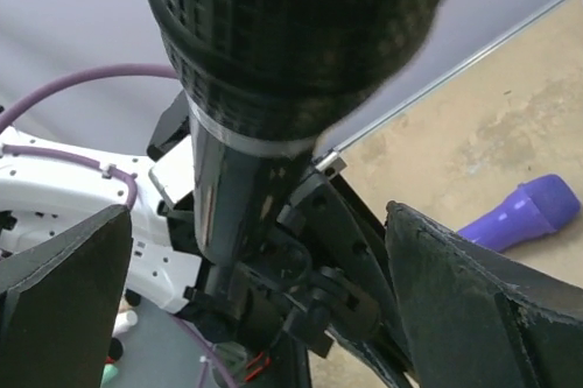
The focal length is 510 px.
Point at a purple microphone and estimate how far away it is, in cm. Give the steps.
Position in the image: (539, 206)
Opposite edges: (506, 199), (534, 238)
Size in pixels = sqrt((534 - 506)**2 + (238 - 199)**2) = 48 px
True size ~ 4.1 cm
Distance = focal length * true size / size in pixels = 510 * 4.1 / 48 = 43.6 cm
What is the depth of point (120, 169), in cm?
41.7
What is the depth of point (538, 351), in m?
0.07
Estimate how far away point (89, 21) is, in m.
0.70
